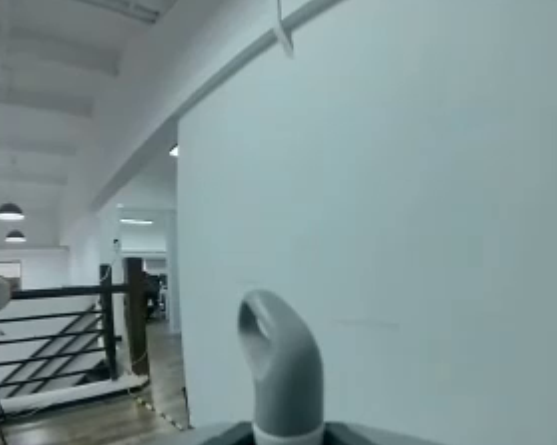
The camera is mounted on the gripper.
Can you see whether the spot at (284, 226) or the spot at (60, 212) is farther from the camera?
Answer:
spot at (60, 212)
Depth check: which is nearer the camera, the spot at (244, 280) or the spot at (46, 148)?
Answer:
spot at (244, 280)
What distance is the spot at (134, 122) from the camera at in feet?
Answer:
8.2
Compute the depth of the spot at (30, 128) in camera coordinates. I need it in feet.
Answer:
13.4
